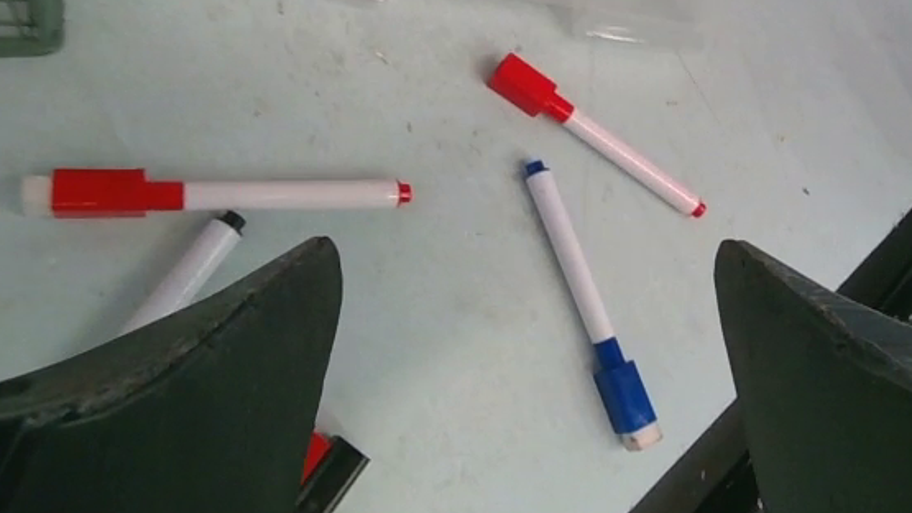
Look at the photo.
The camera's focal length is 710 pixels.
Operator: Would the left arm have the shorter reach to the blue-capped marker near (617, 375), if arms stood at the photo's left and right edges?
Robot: no
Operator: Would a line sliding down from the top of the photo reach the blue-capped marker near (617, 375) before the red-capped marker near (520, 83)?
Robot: no
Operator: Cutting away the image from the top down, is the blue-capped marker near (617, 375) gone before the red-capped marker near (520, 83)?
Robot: no
